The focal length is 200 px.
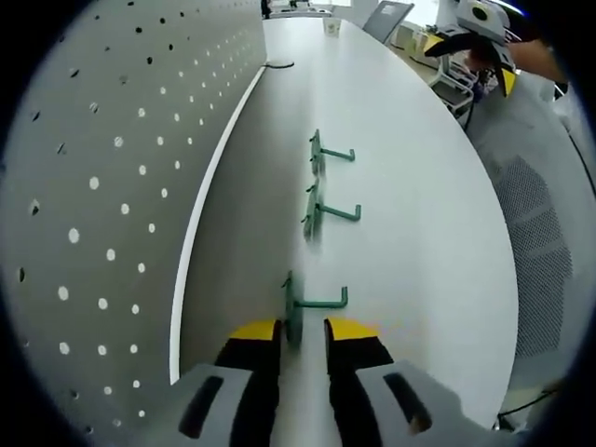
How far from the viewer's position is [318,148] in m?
0.177

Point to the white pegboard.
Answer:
(102,186)

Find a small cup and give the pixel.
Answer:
(331,28)

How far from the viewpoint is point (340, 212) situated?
153mm

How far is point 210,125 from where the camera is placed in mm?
156

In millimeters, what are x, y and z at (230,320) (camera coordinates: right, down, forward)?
(-50, 66, 123)

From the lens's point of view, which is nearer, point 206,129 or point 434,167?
point 206,129

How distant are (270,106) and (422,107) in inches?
9.52

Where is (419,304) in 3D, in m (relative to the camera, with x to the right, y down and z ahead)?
(0.091, 0.059, 0.123)

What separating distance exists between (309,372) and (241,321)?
2.33 inches

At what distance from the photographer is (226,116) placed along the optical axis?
0.608 feet

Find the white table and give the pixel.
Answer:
(419, 214)

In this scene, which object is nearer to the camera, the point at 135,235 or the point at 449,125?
the point at 135,235

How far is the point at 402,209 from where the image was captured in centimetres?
15.6

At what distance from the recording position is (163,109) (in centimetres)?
8.7

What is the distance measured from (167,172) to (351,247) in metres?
0.144

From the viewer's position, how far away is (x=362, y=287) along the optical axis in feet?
0.432

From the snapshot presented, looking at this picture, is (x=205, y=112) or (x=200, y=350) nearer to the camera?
(x=200, y=350)

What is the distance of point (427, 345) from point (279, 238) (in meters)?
0.147

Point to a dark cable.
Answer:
[280,66]

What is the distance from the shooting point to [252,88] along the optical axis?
0.801 ft
